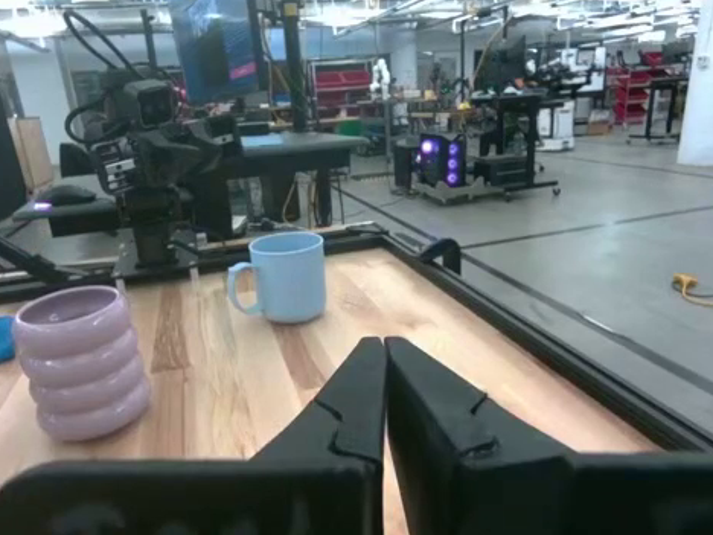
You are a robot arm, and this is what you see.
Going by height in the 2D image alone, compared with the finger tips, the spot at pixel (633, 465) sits lower.
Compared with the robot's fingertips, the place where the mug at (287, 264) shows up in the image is higher.
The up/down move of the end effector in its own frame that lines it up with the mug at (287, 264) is 13.1 cm down.
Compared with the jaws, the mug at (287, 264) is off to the left.
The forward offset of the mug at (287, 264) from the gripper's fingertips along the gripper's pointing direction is 41.5 cm.
